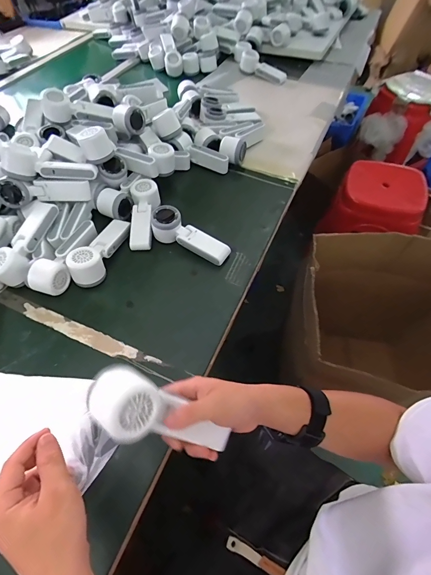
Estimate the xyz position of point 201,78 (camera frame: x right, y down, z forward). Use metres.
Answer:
(-0.052, -0.751, 1.097)

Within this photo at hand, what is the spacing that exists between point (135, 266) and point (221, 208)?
25.3 centimetres

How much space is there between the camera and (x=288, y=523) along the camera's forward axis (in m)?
0.49

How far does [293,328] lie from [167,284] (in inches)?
18.79

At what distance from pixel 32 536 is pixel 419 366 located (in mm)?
1324

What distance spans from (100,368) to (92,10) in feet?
5.25

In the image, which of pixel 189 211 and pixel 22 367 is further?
pixel 189 211

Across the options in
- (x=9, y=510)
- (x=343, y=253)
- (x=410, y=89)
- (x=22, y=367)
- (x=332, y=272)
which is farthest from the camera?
(x=410, y=89)

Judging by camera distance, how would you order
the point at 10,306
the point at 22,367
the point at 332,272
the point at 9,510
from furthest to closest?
1. the point at 332,272
2. the point at 10,306
3. the point at 22,367
4. the point at 9,510

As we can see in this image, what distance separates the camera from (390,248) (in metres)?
0.88

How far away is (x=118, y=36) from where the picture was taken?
1.23 m

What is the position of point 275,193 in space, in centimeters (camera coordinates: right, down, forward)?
(14.2, -22.4, 72.8)

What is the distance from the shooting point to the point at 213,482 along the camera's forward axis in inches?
20.63

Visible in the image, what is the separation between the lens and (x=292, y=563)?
0.42 m

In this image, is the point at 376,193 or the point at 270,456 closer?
the point at 270,456

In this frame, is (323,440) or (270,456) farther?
(270,456)

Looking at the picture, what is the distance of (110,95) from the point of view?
2.463ft

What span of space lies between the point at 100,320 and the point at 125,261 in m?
0.13

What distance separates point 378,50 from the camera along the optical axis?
2.05 meters

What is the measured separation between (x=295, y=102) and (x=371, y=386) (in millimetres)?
817

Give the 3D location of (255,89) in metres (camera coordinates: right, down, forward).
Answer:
(0.131, -0.640, 0.987)

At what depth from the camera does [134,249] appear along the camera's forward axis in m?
0.61

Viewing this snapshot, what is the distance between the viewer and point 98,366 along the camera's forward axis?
0.48 metres
